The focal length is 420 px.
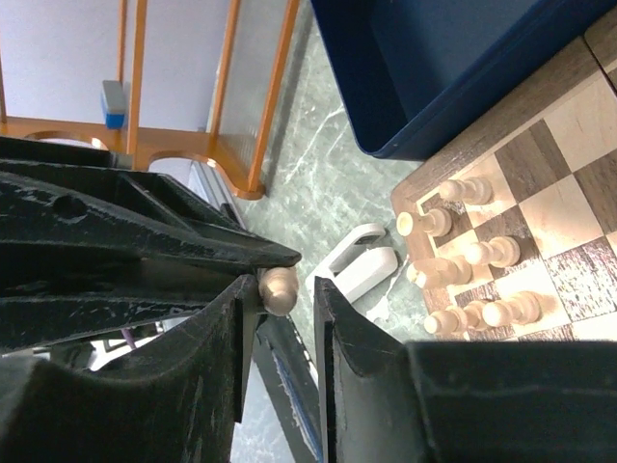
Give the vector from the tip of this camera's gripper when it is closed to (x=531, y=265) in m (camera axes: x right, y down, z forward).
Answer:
(0.118, -0.001, 0.058)

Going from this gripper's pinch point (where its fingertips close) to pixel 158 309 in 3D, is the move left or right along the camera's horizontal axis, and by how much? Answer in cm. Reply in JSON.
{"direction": "left", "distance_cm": 4.4}

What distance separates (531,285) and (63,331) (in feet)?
0.670

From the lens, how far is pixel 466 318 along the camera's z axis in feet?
0.703

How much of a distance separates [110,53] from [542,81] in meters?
0.618

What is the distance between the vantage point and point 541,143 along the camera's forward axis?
201mm

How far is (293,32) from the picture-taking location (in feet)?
1.489

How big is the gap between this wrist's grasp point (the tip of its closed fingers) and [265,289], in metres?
0.008

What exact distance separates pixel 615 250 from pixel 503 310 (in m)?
0.052

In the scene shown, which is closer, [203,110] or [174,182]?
[174,182]

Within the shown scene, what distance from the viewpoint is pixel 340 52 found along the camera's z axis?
11.90 inches

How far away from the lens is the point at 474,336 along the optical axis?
0.782 feet

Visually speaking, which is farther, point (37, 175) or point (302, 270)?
point (302, 270)

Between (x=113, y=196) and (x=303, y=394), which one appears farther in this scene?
(x=303, y=394)

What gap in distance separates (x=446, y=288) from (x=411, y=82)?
0.497 feet

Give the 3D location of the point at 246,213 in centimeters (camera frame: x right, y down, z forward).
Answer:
(-8.8, -2.5, 58.7)

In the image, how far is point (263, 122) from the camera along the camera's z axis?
0.472 m

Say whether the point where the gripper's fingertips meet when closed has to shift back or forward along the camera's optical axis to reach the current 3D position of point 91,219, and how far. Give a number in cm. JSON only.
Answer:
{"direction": "back", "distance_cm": 2.0}

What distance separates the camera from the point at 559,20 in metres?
0.175

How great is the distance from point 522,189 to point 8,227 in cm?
21.5

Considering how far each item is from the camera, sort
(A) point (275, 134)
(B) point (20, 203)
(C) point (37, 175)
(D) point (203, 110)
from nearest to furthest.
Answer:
(B) point (20, 203) → (C) point (37, 175) → (A) point (275, 134) → (D) point (203, 110)

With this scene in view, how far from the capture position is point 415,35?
0.985 ft

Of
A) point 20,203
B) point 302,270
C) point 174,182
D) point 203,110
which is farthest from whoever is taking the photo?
point 203,110

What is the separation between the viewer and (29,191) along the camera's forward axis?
0.390 feet

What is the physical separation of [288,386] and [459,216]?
12.62 inches

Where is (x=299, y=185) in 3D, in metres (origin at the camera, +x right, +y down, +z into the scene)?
(-0.010, -0.050, 0.456)

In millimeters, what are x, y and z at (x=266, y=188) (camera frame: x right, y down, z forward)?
(-53, -54, 528)
